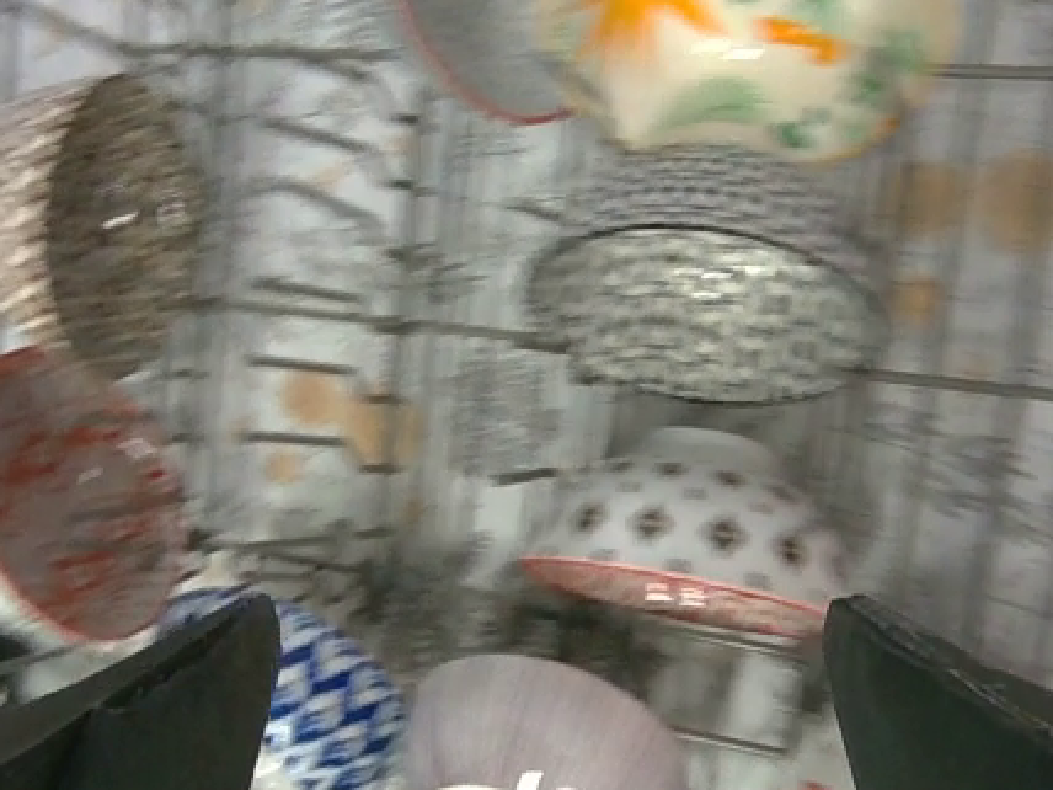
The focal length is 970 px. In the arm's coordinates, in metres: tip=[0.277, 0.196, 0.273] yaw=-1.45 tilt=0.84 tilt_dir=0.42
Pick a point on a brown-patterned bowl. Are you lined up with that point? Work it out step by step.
Brown-patterned bowl: pixel (79, 195)
Where the gripper would land if it went straight down: (706, 508)
Gap right in the picture ~ -0.249 m
Gap up in the picture ~ 0.115 m
Picture right, in the arm's axes = (cos(yaw), sin(yaw)) = (cos(-1.45), sin(-1.45)) = (0.121, -0.993)
Picture up, in the arm's axes = (-sin(yaw), cos(yaw)) = (0.993, 0.121)
Move = gap right * picture right + gap up * picture up = -0.249 * (0.121, -0.993) + 0.115 * (0.993, 0.121) = (0.084, 0.261) m
Target = tip + move = (0.277, 0.196) + (0.084, 0.261) = (0.361, 0.457) m
Length of the move = sqrt(0.084**2 + 0.261**2) = 0.274 m
Lined up (within 0.02 m)? 0.274 >= 0.02, so no
